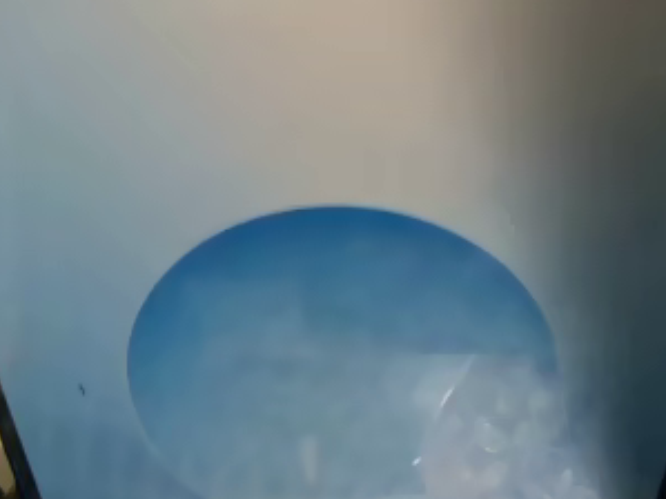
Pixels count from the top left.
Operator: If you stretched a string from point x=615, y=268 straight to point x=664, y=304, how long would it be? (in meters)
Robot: Roughly 0.006m.
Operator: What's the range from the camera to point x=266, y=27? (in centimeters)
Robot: Roughly 5.7cm.
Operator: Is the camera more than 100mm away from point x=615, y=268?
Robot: No.
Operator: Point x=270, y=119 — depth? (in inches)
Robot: Roughly 2.4in.
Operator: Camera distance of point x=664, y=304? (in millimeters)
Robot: Roughly 67mm.
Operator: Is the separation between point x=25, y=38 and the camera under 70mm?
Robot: Yes.
